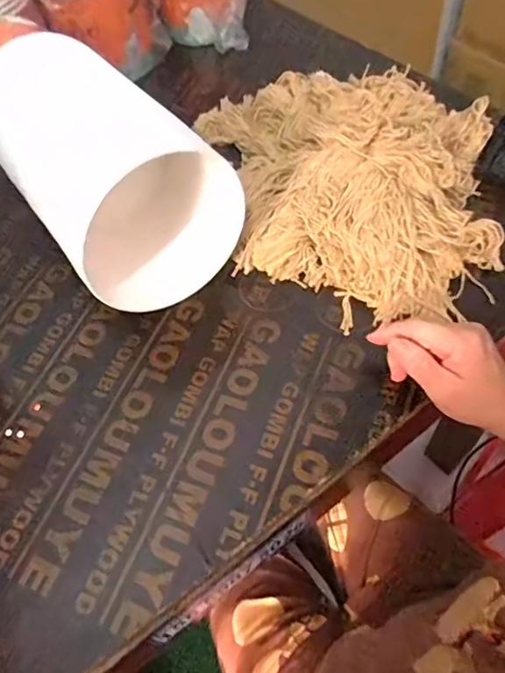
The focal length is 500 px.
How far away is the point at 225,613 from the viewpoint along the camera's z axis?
56.9cm

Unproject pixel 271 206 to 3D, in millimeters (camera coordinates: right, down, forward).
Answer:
(20, -141, 545)

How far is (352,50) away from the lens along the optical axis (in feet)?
2.681

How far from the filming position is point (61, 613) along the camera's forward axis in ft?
1.164

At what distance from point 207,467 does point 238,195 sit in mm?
246

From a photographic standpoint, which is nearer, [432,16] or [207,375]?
[207,375]

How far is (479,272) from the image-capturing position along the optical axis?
51.6 cm

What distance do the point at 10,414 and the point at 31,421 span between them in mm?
22

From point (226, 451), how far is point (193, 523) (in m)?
0.064

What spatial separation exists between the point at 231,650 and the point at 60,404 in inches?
13.26

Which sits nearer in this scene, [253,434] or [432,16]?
[253,434]

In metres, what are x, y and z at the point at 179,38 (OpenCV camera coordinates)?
(-0.117, -0.473, 0.795)

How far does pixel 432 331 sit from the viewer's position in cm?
39.7

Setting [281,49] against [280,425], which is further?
[281,49]

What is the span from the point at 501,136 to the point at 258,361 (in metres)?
0.409

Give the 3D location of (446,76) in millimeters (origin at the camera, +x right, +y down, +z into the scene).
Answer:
(568, -759, 1478)

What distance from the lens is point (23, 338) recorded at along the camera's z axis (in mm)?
503

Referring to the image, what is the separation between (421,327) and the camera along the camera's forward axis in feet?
1.319

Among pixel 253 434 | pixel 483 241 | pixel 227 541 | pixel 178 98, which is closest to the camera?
pixel 227 541

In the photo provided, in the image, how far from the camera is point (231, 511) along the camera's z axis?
389 mm

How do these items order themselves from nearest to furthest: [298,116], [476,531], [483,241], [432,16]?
[483,241] → [298,116] → [476,531] → [432,16]

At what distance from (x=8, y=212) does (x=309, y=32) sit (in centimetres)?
55.0

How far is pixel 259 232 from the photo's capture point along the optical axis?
538 mm
